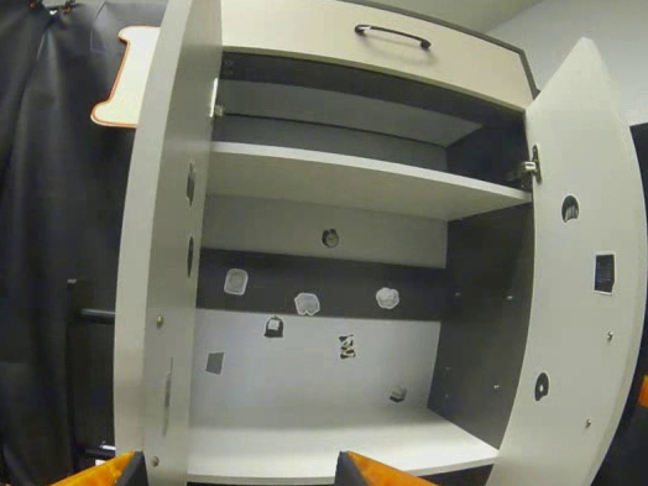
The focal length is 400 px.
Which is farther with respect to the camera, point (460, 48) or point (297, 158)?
point (460, 48)

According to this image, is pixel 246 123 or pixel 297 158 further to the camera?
pixel 246 123

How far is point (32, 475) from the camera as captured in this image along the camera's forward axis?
1.742ft

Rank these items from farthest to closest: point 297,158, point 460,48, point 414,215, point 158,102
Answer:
point 414,215 > point 460,48 > point 297,158 > point 158,102

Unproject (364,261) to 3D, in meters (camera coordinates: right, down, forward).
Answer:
(0.075, 0.038, 0.733)

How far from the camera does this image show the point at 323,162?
1.592ft

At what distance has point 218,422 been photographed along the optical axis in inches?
22.25

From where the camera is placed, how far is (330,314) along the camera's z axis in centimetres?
69.7

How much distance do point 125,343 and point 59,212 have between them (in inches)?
26.40

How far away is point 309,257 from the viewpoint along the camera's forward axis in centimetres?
70.4

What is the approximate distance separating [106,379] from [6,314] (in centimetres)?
25.6

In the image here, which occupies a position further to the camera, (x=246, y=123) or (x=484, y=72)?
(x=246, y=123)

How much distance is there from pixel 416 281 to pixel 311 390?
0.309 metres

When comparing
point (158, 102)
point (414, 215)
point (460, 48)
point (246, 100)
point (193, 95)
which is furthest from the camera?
point (414, 215)

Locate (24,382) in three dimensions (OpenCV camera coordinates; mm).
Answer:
(-586, 308, 570)

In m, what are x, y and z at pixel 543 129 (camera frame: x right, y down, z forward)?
(0.339, -0.199, 0.510)

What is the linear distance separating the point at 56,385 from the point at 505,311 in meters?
0.851

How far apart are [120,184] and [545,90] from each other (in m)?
0.779

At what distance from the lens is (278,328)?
2.184ft

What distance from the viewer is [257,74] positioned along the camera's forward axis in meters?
0.531

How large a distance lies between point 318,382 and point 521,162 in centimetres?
55.0

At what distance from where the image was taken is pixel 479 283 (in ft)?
2.167

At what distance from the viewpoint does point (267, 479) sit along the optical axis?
0.399 metres
